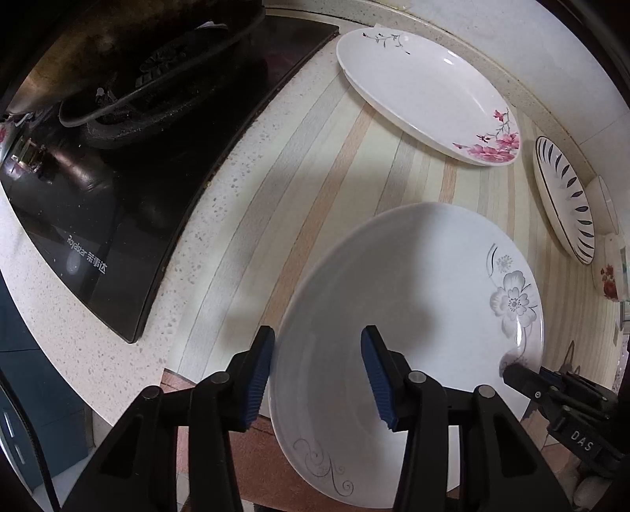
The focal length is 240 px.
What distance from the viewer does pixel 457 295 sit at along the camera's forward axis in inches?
6.12

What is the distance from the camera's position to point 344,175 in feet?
0.51

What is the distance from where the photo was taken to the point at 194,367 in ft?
0.41

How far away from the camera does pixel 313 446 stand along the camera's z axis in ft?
0.36

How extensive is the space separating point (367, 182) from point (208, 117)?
134mm

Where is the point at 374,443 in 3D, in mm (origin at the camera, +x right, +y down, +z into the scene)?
(38, 117, 126)

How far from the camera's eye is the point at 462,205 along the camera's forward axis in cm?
16.5

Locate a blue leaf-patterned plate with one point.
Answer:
(563, 201)

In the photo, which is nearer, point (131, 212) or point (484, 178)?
point (131, 212)

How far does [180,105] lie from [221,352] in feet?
0.62

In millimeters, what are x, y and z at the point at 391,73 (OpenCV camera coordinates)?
(79, -208, 185)

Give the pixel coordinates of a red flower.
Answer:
(612, 276)

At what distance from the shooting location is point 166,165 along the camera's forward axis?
13.9 cm

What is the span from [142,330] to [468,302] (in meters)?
0.23

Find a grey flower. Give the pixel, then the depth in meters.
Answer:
[514, 303], 0.151 meters

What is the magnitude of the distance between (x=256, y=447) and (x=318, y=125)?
0.23 m

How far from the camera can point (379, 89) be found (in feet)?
0.58

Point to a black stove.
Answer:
[99, 197]

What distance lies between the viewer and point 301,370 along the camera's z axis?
116 millimetres

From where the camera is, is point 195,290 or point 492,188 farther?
point 492,188
